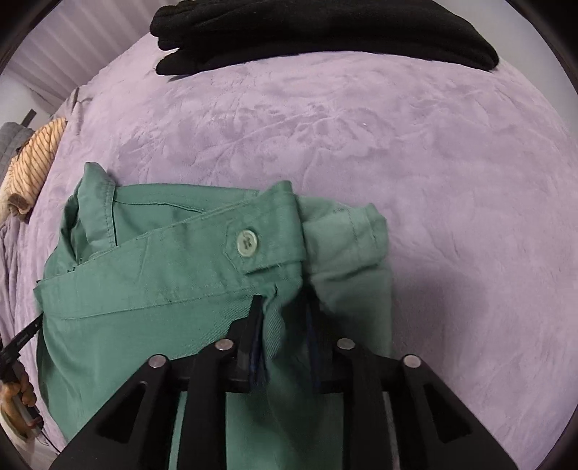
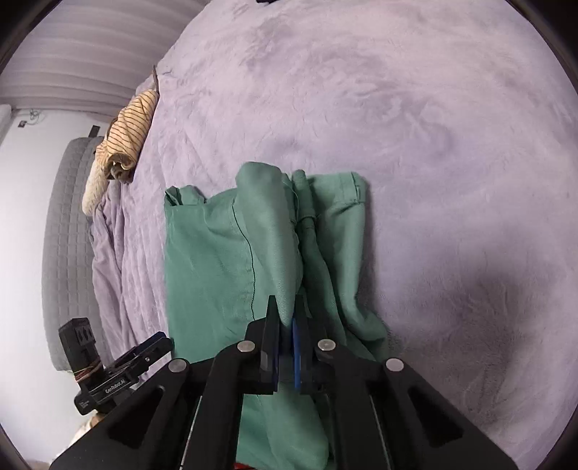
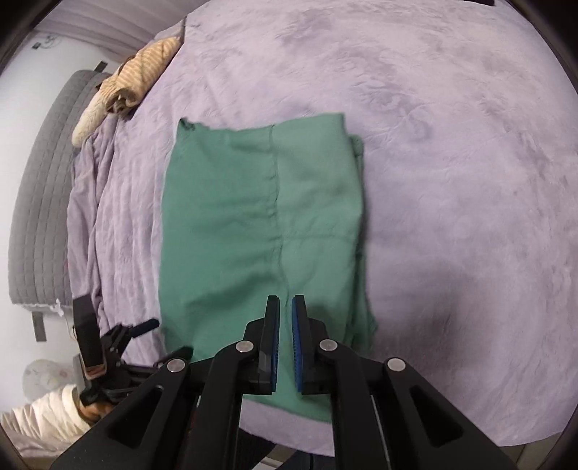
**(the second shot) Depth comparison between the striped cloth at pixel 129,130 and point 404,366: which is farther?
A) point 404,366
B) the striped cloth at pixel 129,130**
B

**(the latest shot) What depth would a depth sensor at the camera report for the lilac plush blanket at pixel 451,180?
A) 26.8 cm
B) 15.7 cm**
B

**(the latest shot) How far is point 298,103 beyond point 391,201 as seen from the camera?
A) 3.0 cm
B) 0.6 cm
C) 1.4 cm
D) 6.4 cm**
D

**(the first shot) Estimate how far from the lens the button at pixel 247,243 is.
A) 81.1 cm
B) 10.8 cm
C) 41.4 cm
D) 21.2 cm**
B

